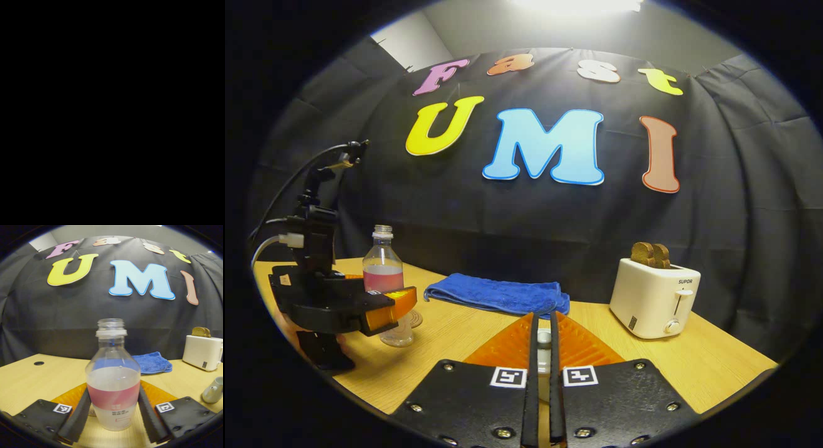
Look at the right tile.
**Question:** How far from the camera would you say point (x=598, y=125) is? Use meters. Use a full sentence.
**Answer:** From the lens, point (x=598, y=125) is about 0.543 meters away.

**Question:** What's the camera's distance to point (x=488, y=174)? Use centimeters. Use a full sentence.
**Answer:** Point (x=488, y=174) sits 58.1 centimeters from the camera.

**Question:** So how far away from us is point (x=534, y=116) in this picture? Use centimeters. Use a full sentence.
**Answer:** From the viewpoint of this photo, point (x=534, y=116) is 57.9 centimeters away.

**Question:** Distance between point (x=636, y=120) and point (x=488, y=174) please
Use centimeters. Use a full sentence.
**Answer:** Between point (x=636, y=120) and point (x=488, y=174), the distance is 55.3 centimeters.

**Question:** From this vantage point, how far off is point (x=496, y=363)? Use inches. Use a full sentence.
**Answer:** Relative to the camera, point (x=496, y=363) sits at a depth of 3.0 inches.

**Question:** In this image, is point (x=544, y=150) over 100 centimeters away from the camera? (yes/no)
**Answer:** No

